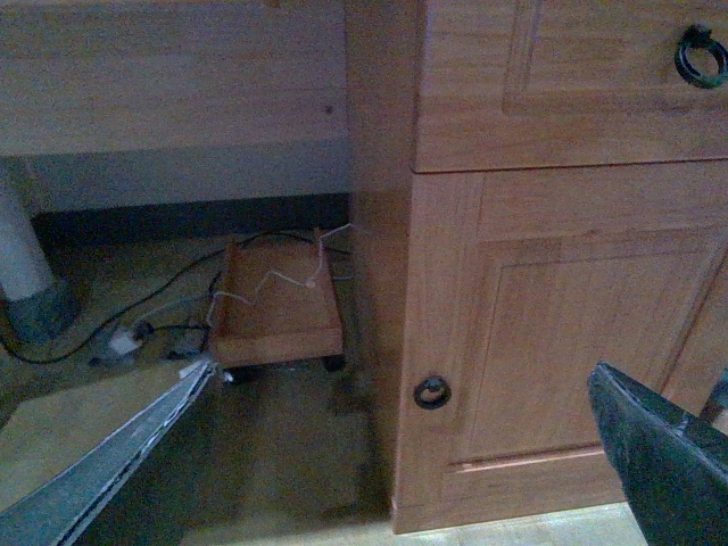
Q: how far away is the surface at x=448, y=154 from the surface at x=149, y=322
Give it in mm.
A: I'd say 1110 millimeters.
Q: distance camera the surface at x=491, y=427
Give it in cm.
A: Around 53.0 centimeters.
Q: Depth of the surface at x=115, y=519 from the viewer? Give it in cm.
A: Estimated at 6.6 centimeters.
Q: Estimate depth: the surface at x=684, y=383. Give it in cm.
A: Close to 53.5 centimeters.
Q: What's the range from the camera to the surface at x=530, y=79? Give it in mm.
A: Estimated at 326 millimeters.
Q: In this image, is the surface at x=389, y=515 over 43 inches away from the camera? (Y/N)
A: N
